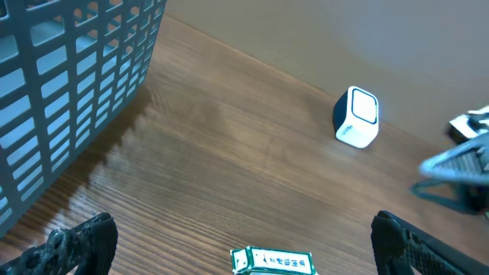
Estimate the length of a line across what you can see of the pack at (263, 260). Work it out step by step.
Real size ≈ 10.8 cm
Opposite edges: (231, 260), (312, 260)
Size in the image = 312 - 231 = 81 px
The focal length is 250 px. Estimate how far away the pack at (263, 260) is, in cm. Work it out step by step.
Depth = focal length × real size / size in the image = 250 × 10.8 / 81 = 33.3 cm
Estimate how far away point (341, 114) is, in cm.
59.0
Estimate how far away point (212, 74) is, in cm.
56.0
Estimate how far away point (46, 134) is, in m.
0.215
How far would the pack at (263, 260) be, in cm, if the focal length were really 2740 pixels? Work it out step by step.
Depth = focal length × real size / size in the image = 2740 × 10.8 / 81 = 365.3 cm
